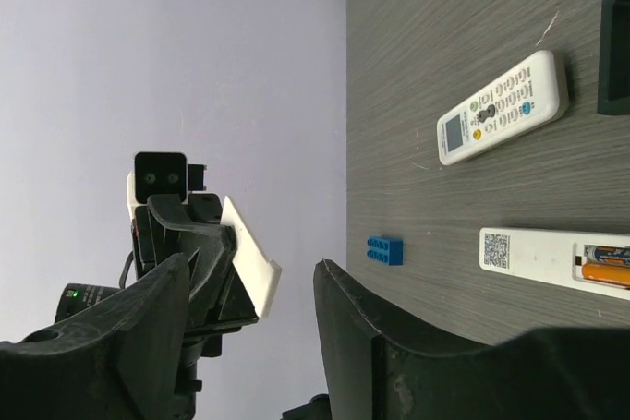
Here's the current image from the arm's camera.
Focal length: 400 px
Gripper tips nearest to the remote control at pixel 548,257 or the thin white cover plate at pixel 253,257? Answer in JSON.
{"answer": "thin white cover plate"}
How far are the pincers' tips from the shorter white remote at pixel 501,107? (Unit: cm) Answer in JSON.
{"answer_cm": 26.8}
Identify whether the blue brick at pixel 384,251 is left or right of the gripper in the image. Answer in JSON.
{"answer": "right"}
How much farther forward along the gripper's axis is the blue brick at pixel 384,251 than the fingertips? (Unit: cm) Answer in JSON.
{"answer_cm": 22.0}
